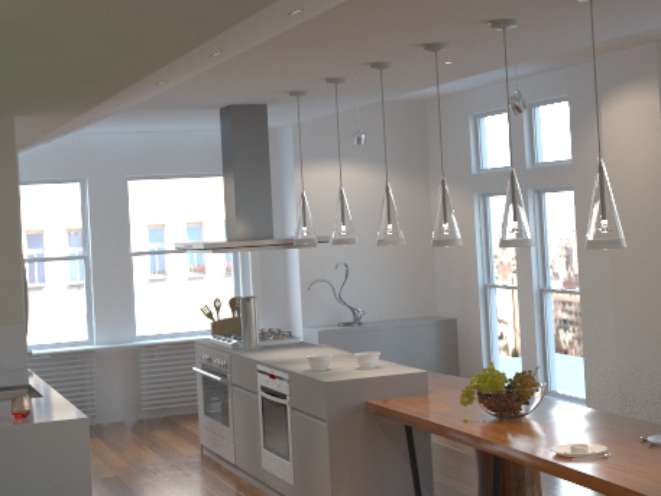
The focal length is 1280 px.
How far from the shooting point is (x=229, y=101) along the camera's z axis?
8768 millimetres

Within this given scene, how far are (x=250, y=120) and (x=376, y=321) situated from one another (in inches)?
123

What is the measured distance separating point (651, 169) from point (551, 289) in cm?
193

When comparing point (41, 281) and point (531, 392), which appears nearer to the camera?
point (531, 392)

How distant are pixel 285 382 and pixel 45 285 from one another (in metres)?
4.38

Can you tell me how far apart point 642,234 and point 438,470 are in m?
2.04

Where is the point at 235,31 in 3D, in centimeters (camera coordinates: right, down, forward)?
(-29, -66, 388)

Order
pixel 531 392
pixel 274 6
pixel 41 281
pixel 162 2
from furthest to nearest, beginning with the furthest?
pixel 41 281 → pixel 531 392 → pixel 274 6 → pixel 162 2

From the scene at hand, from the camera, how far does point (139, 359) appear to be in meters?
11.4

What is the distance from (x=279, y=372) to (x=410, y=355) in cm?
379

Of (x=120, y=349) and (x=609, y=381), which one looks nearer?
(x=609, y=381)

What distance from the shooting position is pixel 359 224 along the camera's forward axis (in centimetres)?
1157

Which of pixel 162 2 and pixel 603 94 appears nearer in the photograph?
pixel 162 2

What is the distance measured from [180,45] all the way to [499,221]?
23.4 ft

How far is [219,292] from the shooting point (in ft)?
38.7

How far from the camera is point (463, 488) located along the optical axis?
793cm

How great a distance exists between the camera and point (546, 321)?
10062 mm

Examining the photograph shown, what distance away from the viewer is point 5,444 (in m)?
6.11

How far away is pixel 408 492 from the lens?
278 inches

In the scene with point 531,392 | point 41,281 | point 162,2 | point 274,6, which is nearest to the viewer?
point 162,2

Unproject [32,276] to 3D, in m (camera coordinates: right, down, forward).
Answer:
(-2.59, 0.25, 11.25)

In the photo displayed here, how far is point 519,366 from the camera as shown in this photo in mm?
10537

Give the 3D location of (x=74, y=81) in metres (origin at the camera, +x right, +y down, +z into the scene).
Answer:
(-0.95, -0.62, 4.77)
